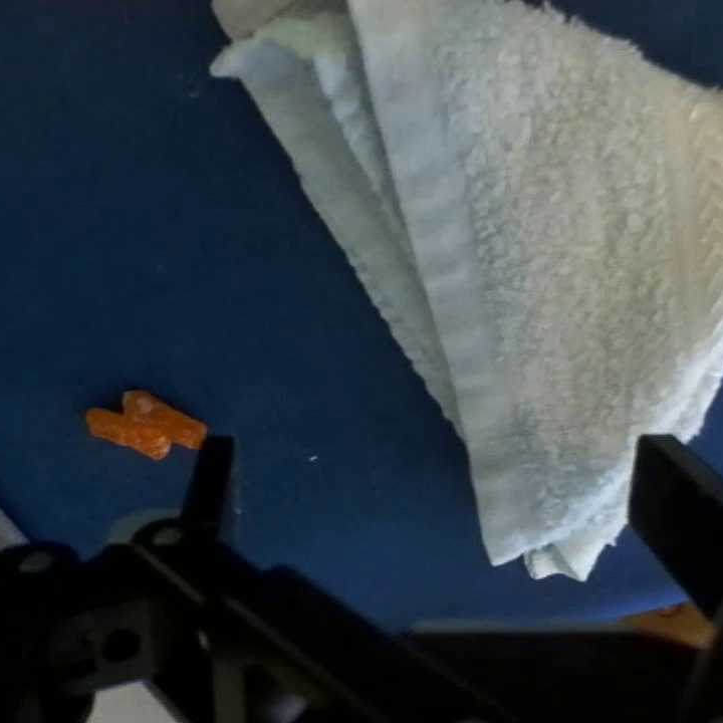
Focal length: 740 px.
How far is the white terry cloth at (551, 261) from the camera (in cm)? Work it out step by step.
Real size ≈ 15.9 cm
Edge pixels: (244, 39), (719, 383)
Apparent size = √((719 - 244)² + (383 - 39)²) = 586 px
Distance from the camera = focal length × real size / apparent size = 740 × 15.9 / 586 = 20.1 cm
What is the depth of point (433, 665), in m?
0.08
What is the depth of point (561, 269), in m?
0.20
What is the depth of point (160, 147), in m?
0.21
